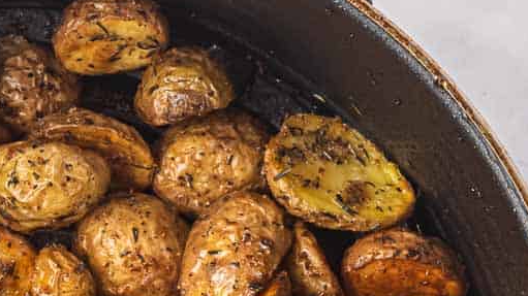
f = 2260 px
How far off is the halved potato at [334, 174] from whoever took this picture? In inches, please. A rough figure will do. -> 19 in.
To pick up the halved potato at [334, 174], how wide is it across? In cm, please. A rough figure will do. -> 2 cm.
